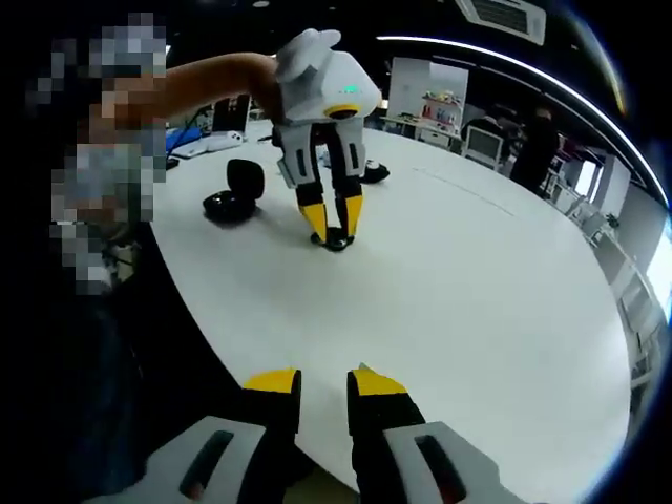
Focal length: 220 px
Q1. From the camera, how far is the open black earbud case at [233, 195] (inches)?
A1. Approx. 11.6 inches.

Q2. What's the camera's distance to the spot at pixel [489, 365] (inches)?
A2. Approx. 5.5 inches.

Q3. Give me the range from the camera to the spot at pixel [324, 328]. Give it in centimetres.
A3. Approx. 17.0 centimetres.

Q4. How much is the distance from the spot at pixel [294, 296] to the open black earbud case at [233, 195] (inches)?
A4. Approx. 7.9 inches.

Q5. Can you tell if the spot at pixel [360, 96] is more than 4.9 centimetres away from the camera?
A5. Yes.

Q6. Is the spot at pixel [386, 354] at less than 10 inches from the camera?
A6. Yes.

